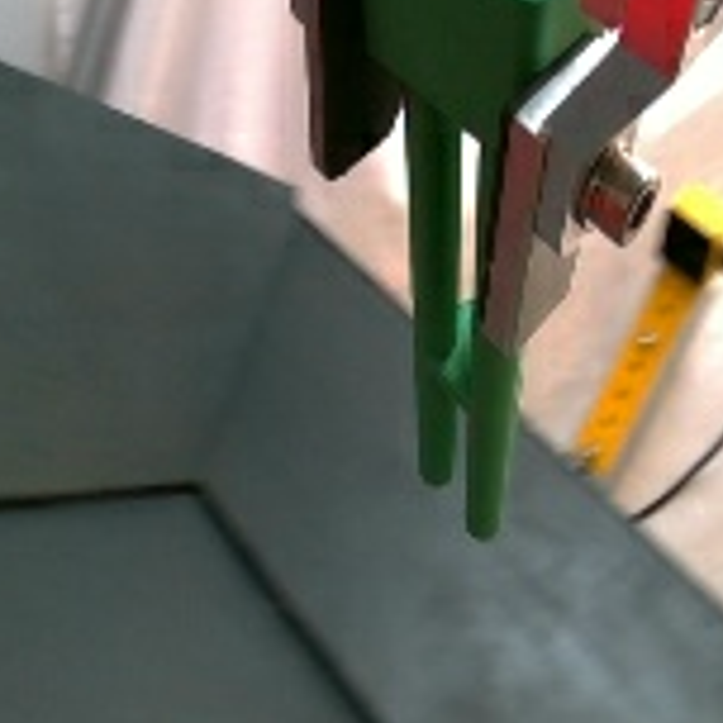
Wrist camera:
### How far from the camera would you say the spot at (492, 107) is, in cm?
12.2 cm from the camera.

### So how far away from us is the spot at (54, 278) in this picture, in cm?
The depth is 48.1 cm.

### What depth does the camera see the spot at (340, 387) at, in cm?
The depth is 59.1 cm.

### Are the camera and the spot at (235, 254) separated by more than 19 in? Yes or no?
Yes.

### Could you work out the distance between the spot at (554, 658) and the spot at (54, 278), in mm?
Roughly 368 mm.

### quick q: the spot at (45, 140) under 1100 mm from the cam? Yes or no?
Yes.

